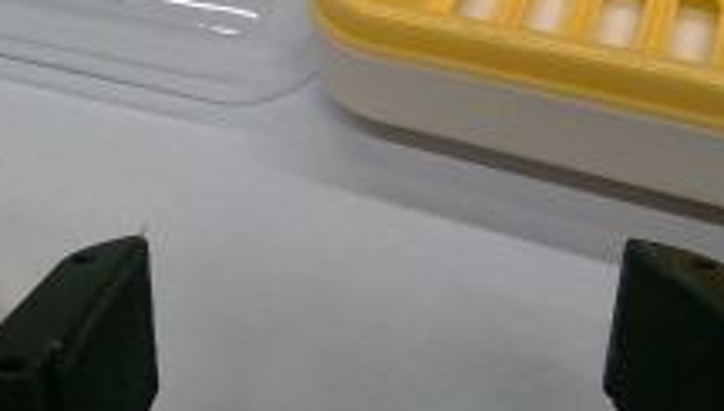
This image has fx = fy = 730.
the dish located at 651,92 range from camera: 14 cm
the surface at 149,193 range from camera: 17 cm
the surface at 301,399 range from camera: 14 cm
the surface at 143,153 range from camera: 18 cm
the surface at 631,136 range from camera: 15 cm
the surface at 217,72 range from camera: 20 cm
